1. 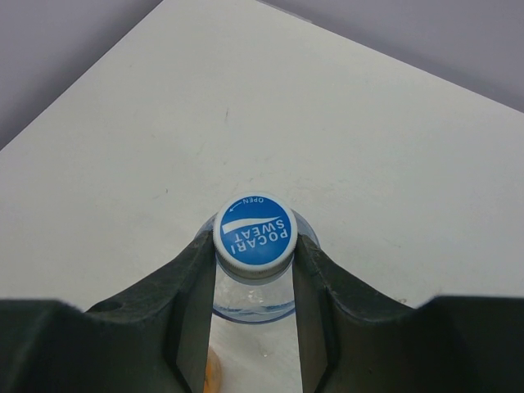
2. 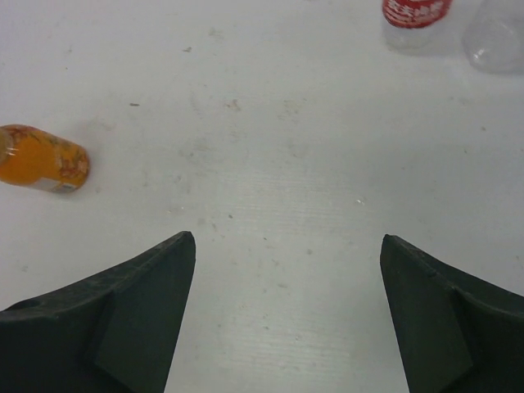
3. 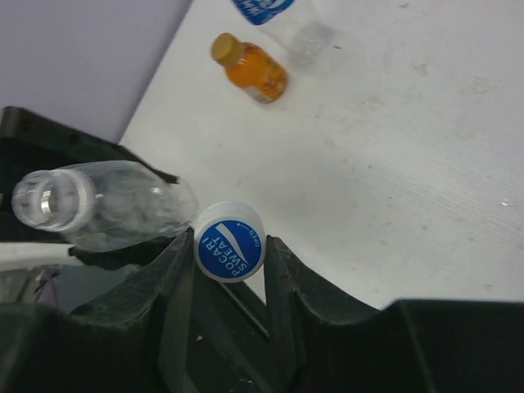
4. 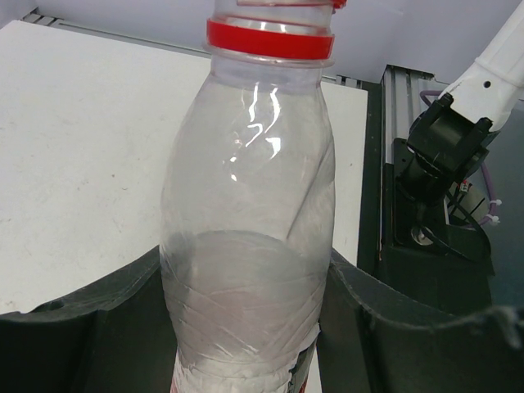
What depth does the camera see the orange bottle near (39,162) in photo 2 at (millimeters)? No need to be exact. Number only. 379
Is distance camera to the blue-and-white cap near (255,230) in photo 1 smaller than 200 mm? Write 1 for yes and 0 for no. 1
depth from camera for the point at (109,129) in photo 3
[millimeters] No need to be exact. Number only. 767
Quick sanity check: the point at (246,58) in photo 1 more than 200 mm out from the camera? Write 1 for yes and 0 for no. 1
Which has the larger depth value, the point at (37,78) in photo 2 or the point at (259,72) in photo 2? point at (37,78) in photo 2
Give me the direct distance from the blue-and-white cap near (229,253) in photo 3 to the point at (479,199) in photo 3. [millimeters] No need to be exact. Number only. 324
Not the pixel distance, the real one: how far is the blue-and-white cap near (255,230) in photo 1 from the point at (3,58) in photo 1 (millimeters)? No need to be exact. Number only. 407
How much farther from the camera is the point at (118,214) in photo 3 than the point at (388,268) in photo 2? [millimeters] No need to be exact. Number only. 62
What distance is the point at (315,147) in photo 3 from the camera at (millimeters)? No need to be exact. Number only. 488
